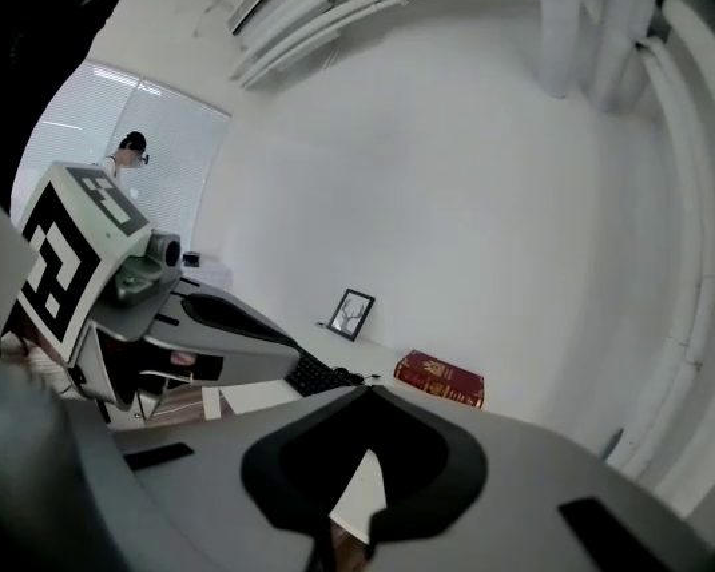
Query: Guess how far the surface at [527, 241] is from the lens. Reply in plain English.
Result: It's about 518 millimeters away.
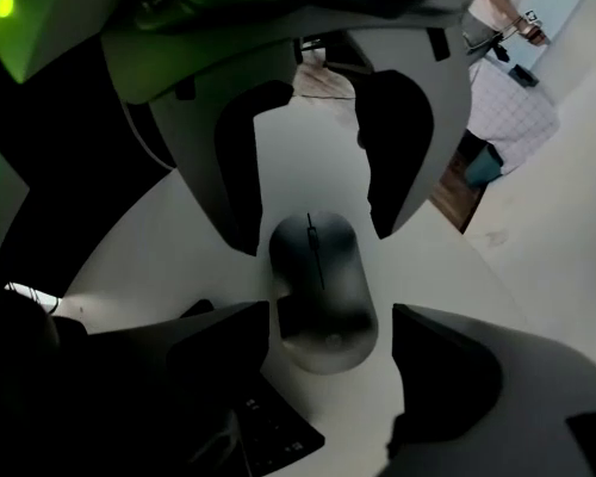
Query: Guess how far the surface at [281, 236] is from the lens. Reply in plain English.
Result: It's about 114 millimeters away.
